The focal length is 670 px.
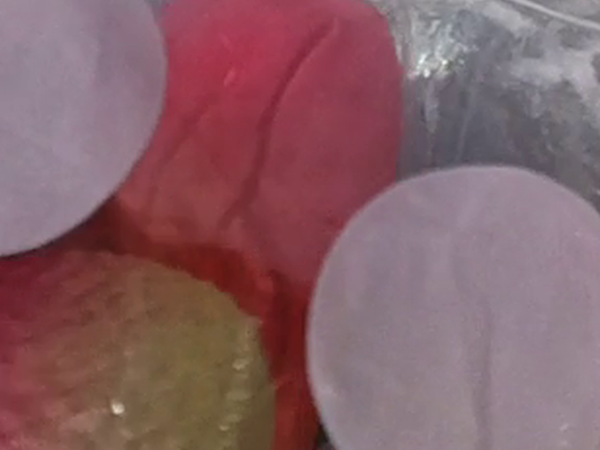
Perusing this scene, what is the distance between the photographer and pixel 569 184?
0.298 ft

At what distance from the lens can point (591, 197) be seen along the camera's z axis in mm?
89

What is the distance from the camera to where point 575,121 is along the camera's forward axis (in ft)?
0.298

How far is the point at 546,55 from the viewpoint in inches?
3.70

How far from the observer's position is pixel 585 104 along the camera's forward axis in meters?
0.090
